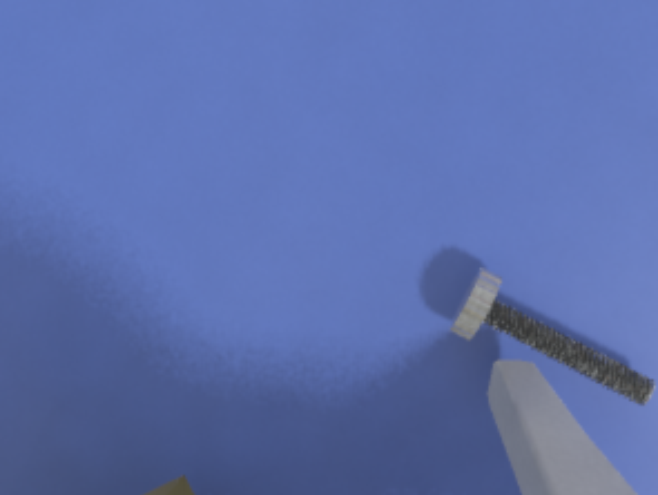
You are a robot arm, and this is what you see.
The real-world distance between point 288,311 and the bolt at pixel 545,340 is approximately 0.04 meters.
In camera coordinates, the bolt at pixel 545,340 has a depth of 0.13 meters.
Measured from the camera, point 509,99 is 0.14 meters away.
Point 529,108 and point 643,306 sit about 0.03 meters from each other.
